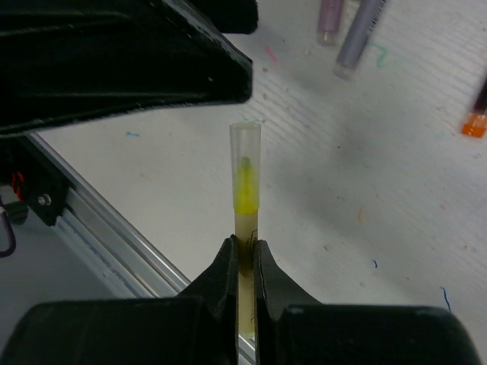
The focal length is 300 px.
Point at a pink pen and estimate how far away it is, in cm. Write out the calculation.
Pixel: (332, 14)
Edge pixels: (318, 20), (339, 23)
Apparent size = √((339 - 318)² + (23 - 20)²) = 21 px
True size ≈ 1.1 cm
Distance = focal length × true size / apparent size = 300 × 1.1 / 21 = 15.7 cm
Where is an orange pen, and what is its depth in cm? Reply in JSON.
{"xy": [474, 127], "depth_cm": 14.1}
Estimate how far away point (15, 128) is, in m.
0.080
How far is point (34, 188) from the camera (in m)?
0.334
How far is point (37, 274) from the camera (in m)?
0.405
